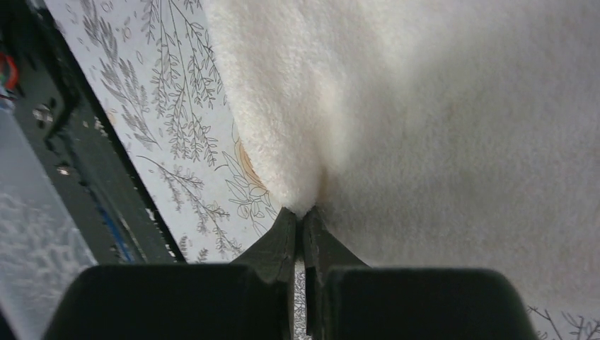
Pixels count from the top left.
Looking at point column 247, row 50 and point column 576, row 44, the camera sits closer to point column 576, row 44.
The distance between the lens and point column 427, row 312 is 31 millimetres.
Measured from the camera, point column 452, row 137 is 107 millimetres away.
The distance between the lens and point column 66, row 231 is 310 millimetres.
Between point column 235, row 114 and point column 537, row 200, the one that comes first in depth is point column 537, row 200.
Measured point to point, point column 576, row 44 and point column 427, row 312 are 98 millimetres apart.
